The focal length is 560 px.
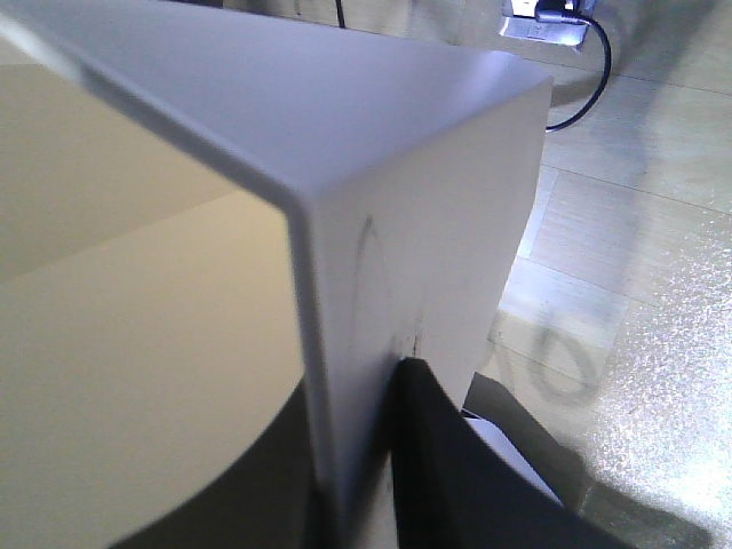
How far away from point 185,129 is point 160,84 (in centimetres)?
2.0

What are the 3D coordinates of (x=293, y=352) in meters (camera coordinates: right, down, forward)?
(-0.047, 0.061, 0.352)

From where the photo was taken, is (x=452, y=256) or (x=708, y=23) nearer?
(x=452, y=256)

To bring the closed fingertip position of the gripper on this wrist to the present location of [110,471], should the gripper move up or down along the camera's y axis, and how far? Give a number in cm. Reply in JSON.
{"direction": "down", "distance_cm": 6.2}

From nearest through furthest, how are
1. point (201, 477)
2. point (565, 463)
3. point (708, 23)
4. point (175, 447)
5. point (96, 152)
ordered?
point (201, 477) → point (175, 447) → point (96, 152) → point (708, 23) → point (565, 463)

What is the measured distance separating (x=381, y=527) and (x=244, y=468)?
2.60 inches

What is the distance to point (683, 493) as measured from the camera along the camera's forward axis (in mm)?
695

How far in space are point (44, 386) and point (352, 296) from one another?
0.812 feet

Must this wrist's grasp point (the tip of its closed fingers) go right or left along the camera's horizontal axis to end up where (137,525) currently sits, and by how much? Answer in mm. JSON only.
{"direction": "left", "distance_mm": 78}

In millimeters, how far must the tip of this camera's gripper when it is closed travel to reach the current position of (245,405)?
195

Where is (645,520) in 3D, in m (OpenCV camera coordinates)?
(0.352, 0.340, 0.730)

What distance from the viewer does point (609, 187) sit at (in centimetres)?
72.4

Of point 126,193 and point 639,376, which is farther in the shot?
point 639,376

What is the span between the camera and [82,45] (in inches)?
4.12

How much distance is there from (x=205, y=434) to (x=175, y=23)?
193mm

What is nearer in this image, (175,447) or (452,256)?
(452,256)

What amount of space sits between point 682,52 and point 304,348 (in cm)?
71.9

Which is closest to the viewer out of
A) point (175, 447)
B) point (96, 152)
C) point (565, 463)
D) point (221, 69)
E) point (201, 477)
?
point (221, 69)

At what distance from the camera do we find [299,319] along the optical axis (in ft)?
0.30

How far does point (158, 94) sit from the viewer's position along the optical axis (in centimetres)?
9.7

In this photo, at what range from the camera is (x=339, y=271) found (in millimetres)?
85

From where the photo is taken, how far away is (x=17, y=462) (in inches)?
9.25

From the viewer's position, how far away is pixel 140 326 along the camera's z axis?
1.067 feet

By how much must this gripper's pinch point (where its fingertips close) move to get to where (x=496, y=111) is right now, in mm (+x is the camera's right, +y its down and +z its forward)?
(40, -75, 59)

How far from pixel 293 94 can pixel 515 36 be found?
0.71 m

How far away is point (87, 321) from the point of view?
12.58 inches

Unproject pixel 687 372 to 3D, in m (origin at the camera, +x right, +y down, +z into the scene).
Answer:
(0.378, 0.139, 0.680)
